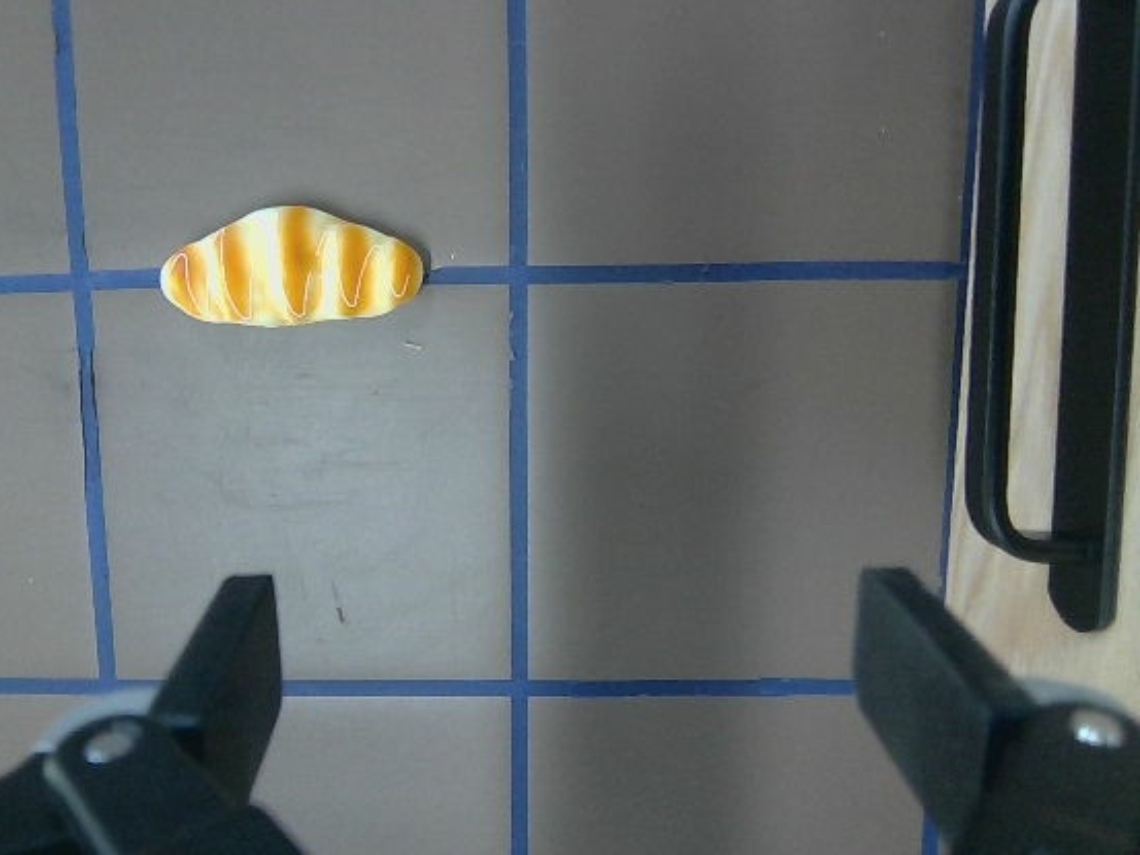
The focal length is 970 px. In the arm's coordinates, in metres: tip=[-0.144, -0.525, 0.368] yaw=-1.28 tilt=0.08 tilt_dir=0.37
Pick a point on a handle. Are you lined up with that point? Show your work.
Handle: pixel (998, 279)
Where the gripper would land: (539, 345)
Error right in the image ≈ 0.166 m
Error up in the image ≈ 0.040 m
Image right, in the arm's axes = (cos(yaw), sin(yaw)) = (cos(-1.28), sin(-1.28)) = (0.287, -0.958)
Image up, in the arm's axes = (-sin(yaw), cos(yaw)) = (0.958, 0.287)
Move = error right · image right + error up · image up = 0.166 · (0.287, -0.958) + 0.040 · (0.958, 0.287) = (0.086, -0.148) m
Goal = tip + move = (-0.144, -0.525) + (0.086, -0.148) = (-0.058, -0.673) m
Distance to move = √(0.086² + (-0.148)²) = 0.171 m
Lined up (within 0.02 m)? 0.171 ≥ 0.02, so no
